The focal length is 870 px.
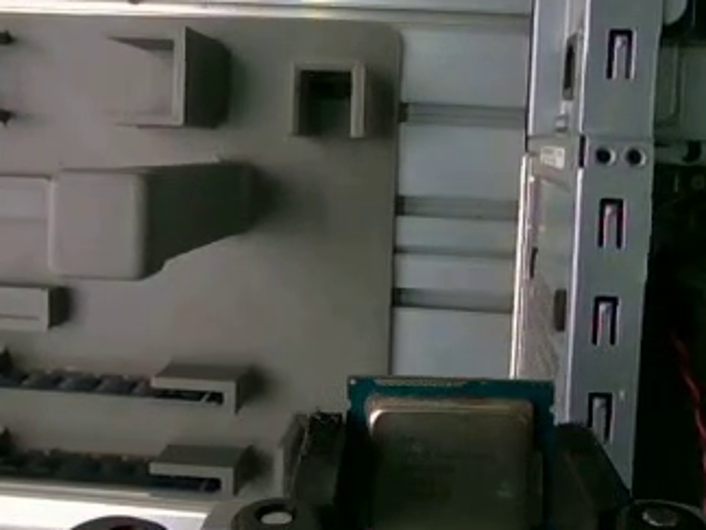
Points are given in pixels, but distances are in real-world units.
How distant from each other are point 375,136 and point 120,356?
14.7 centimetres

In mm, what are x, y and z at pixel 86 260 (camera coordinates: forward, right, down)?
(238, -71, -2)

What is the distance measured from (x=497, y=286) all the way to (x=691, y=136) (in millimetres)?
173

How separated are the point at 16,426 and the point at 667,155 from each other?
12.01 inches

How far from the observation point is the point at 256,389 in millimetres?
383

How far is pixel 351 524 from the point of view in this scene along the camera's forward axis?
15.7 cm

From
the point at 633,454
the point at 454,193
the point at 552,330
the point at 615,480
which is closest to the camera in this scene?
the point at 615,480

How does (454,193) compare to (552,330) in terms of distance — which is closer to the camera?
(552,330)

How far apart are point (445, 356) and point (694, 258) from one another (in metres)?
0.111

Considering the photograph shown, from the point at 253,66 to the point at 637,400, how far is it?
22.4cm

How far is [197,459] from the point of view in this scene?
374mm

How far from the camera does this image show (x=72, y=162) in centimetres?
37.9

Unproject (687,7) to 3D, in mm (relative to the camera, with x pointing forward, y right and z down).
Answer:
(184, 75, -57)

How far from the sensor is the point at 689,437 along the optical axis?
204 mm

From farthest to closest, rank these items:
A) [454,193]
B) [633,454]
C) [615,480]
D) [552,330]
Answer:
[454,193] → [552,330] → [633,454] → [615,480]

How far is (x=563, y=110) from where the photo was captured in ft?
1.084

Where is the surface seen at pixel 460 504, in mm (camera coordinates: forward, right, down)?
(157, 19, 42)

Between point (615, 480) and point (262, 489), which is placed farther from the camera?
point (262, 489)

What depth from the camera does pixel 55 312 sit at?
1.256ft

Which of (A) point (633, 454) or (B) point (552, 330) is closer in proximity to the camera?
(A) point (633, 454)

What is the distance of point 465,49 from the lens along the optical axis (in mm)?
356

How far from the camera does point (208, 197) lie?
0.307 metres

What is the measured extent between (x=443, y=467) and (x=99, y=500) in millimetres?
268
